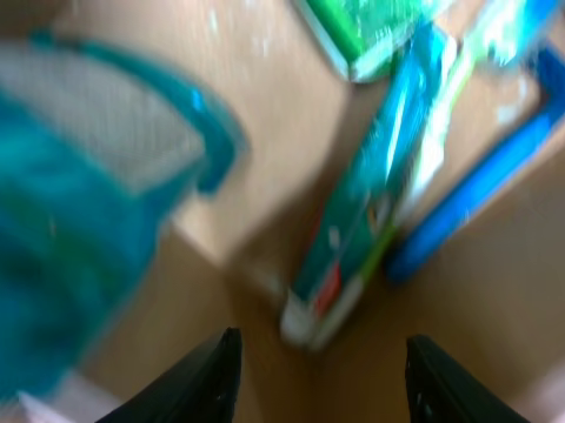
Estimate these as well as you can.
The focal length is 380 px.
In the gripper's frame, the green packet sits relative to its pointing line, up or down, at 7 centimetres up.
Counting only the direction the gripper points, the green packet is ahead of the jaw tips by 7 centimetres.
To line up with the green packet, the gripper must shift right.
